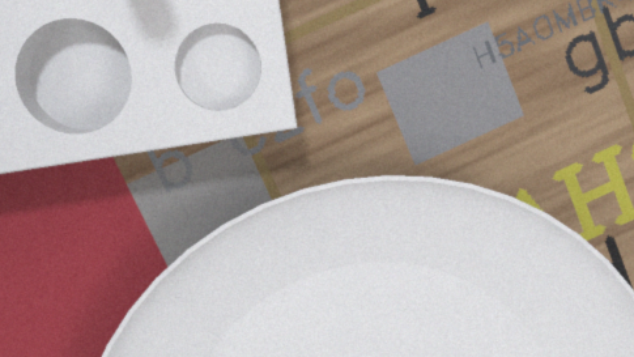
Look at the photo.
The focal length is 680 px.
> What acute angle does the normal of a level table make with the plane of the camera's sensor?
78°
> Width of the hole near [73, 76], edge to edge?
0.033 metres
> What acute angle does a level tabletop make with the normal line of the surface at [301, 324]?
90°
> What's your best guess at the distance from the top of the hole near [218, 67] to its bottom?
0.007 metres
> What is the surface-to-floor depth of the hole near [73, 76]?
0.015 metres
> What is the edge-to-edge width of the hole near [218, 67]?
0.025 metres
